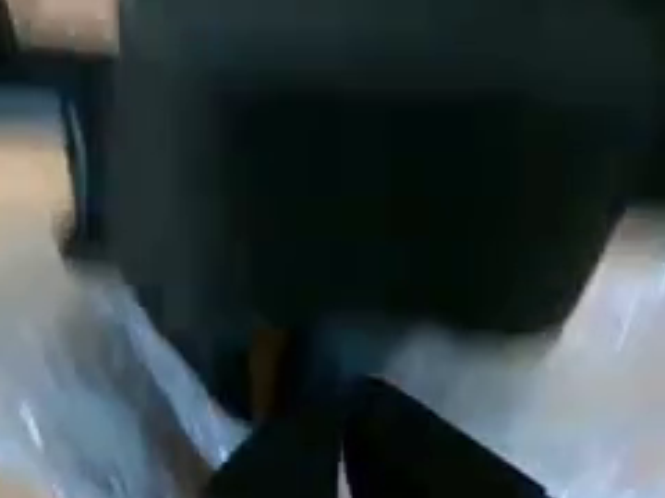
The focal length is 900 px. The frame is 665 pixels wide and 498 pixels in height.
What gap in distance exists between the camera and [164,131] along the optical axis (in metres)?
0.081

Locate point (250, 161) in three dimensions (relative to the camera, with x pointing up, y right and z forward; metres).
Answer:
(0.008, -0.007, 0.080)

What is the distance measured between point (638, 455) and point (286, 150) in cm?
22.9

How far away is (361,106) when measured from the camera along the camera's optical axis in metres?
0.078

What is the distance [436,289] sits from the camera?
0.086 metres

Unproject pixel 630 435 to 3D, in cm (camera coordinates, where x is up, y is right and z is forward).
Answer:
(-5.7, 9.0, 28.0)

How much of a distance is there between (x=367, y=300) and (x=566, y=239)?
0.019 meters

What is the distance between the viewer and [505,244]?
8.4 centimetres

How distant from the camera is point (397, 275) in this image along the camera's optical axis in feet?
0.280

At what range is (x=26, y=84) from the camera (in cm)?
13.9

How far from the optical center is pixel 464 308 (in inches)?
3.46

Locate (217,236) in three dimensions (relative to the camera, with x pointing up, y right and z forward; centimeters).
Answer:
(0.1, -1.1, 8.4)

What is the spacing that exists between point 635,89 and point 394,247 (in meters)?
0.026

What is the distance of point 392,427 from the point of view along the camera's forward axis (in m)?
0.089

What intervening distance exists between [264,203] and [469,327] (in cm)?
2.4

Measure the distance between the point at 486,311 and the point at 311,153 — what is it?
0.077ft

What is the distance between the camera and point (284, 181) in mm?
81
